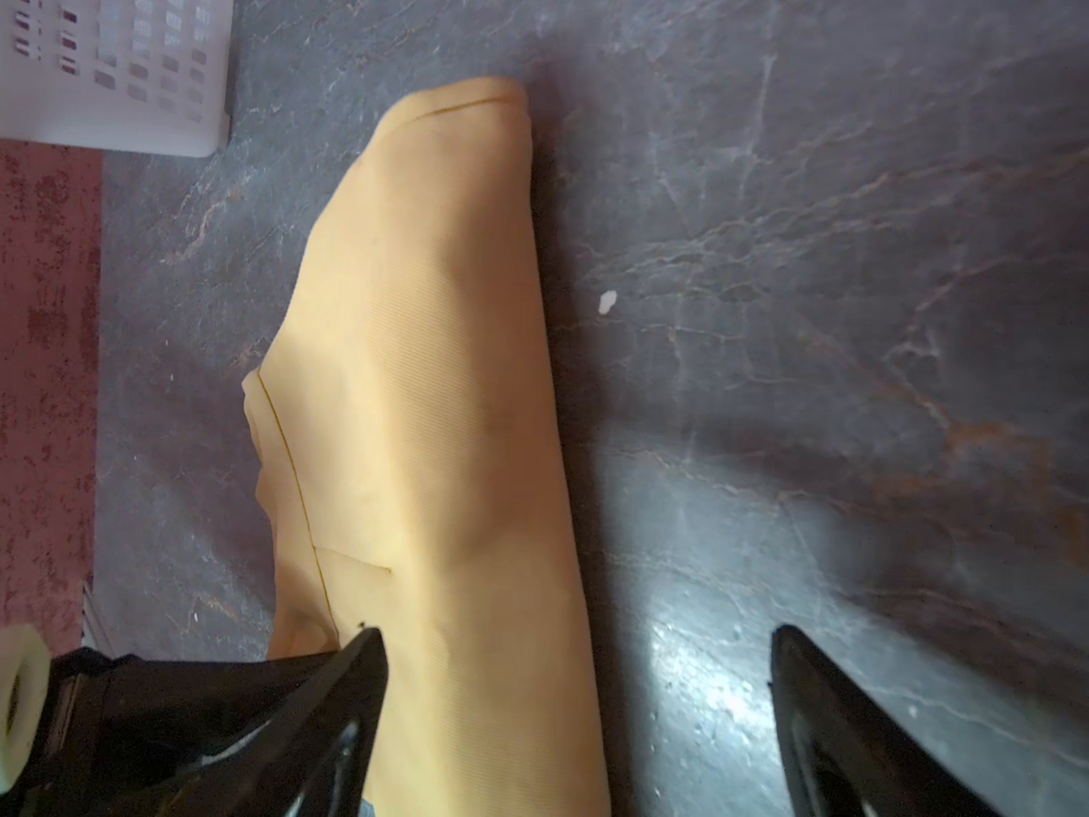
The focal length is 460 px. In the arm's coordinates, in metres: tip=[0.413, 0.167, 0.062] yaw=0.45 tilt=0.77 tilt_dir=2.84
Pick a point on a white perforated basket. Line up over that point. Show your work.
White perforated basket: pixel (63, 72)
Spot straight below the gripper: (669, 589)
Error right in the image ≈ -0.276 m
Error up in the image ≈ 0.202 m
Image right, in the arm's axes = (cos(yaw), sin(yaw)) = (cos(0.45), sin(0.45)) = (0.900, 0.435)
Image up, in the arm's axes = (-sin(yaw), cos(yaw)) = (-0.435, 0.900)
Move = error right × image right + error up × image up = -0.276 × (0.900, 0.435) + 0.202 × (-0.435, 0.900) = (-0.336, 0.062) m
New position = tip + move = (0.413, 0.167) + (-0.336, 0.062) = (0.077, 0.229) m
Length of the move = √((-0.336)² + 0.062²) = 0.342 m
Lined up to begin with (within 0.02 m)? 0.342 ≥ 0.02, so no
